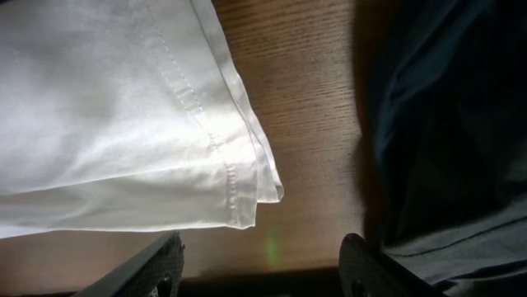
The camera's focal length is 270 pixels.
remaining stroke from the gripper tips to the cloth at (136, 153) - 6.7 cm
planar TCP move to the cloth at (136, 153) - left 7.3 cm and up 0.3 cm
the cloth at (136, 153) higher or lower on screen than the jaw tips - higher
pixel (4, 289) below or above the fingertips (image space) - below
